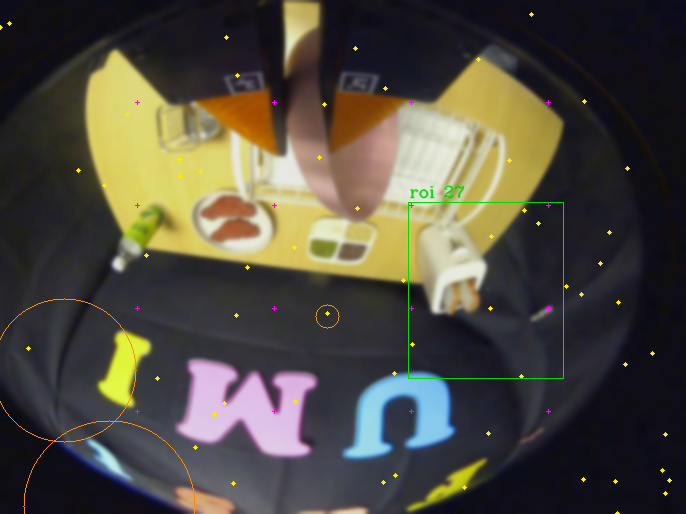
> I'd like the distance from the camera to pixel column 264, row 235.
Approximately 54.3 centimetres.
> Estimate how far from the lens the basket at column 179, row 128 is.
The basket at column 179, row 128 sits about 27.1 centimetres away.
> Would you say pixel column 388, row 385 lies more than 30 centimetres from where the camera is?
yes
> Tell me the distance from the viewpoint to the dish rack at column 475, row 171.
33.7 centimetres from the camera.
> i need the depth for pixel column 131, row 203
Looks like 41.0 centimetres.
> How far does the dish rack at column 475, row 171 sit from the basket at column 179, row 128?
approx 52.4 centimetres
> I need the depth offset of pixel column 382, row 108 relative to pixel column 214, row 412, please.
My estimate is -30.9 centimetres.
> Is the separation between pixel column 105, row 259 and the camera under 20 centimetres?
no
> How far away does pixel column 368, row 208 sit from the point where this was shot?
23.7 centimetres, roughly.
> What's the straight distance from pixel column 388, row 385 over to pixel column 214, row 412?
~45.5 centimetres
